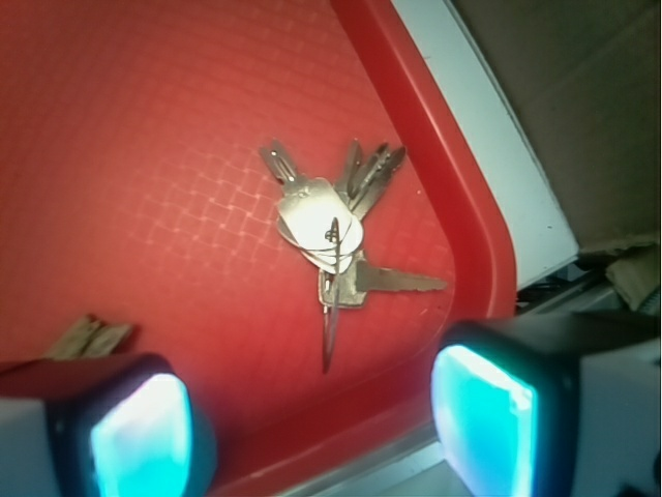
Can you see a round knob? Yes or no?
No.
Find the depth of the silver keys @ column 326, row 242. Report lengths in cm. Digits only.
12.6
